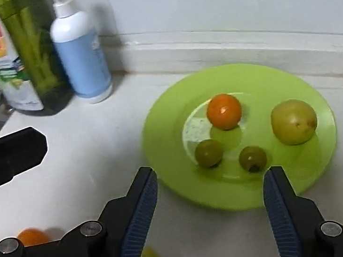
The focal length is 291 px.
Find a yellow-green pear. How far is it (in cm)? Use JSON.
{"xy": [294, 122], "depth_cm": 28.4}
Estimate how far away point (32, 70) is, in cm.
33.9
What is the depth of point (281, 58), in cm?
40.1
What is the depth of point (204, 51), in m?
0.41
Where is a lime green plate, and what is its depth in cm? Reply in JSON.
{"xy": [319, 162], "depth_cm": 27.4}
